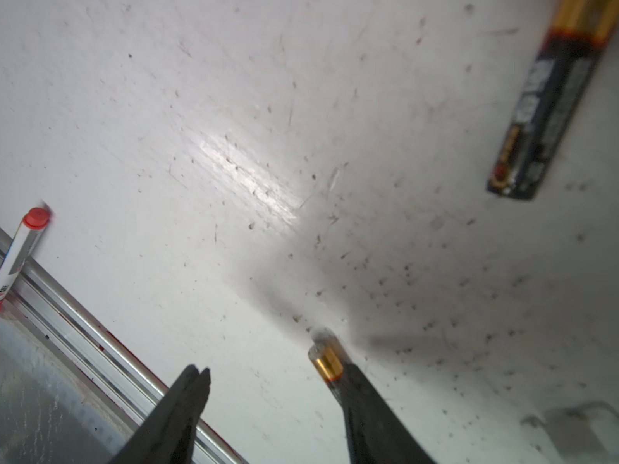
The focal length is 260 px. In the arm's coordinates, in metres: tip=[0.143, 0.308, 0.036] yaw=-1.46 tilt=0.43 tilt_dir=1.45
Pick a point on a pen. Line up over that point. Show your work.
Pen: pixel (12, 265)
Where the gripper would land: (292, 330)
Error right in the image ≈ -0.183 m
Error up in the image ≈ -0.001 m
Image right, in the arm's axes = (cos(yaw), sin(yaw)) = (cos(-1.46), sin(-1.46)) = (0.111, -0.994)
Image up, in the arm's axes = (-sin(yaw), cos(yaw)) = (0.994, 0.111)
Move = error right · image right + error up · image up = -0.183 · (0.111, -0.994) + (-0.001) · (0.994, 0.111) = (-0.021, 0.182) m
Goal = tip + move = (0.143, 0.308) + (-0.021, 0.182) = (0.122, 0.490) m
Distance to move = √((-0.021)² + 0.182²) = 0.183 m
Lined up to begin with (within 0.02 m)? 0.183 ≥ 0.02, so no
